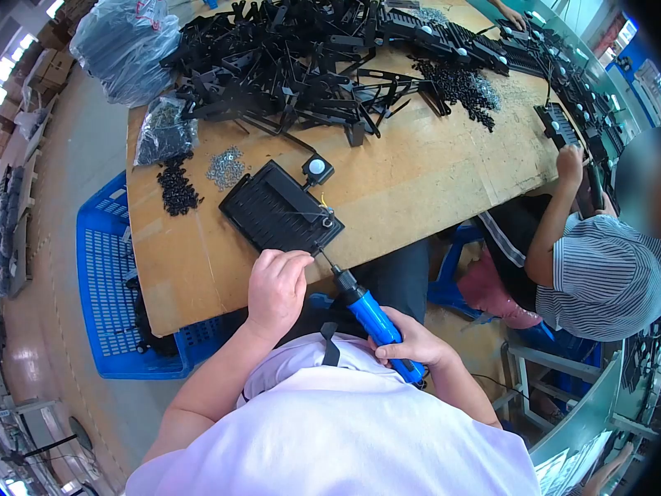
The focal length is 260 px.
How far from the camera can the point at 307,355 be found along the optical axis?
1.196ft

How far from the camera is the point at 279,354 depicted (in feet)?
1.327

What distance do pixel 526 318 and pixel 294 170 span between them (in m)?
0.820

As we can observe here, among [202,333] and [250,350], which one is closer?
[250,350]

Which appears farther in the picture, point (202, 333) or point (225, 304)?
point (202, 333)

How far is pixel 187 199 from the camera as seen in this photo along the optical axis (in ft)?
1.429

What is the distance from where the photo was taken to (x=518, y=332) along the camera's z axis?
99.0 cm

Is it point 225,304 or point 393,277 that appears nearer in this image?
point 225,304

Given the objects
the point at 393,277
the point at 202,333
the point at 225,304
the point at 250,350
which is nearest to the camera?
the point at 250,350

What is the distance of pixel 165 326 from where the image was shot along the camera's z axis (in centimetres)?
40.6

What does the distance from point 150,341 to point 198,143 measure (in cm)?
71.0

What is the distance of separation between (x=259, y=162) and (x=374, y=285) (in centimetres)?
31.4

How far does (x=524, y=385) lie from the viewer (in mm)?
917

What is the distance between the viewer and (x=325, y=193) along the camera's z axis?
1.410ft

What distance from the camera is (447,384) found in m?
0.352

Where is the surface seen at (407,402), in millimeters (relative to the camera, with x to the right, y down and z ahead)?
(88, 170, 237)

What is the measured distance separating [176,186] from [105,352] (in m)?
0.612

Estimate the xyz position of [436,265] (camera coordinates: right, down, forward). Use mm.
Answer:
(468, 76, 1056)

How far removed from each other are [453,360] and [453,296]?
0.707 meters

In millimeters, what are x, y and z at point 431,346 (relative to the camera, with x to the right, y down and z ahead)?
(157, 149, 348)

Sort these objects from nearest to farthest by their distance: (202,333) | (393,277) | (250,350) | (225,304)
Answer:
(250,350) < (225,304) < (393,277) < (202,333)

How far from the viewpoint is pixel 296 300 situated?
0.343m

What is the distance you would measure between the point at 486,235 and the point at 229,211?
0.682 meters
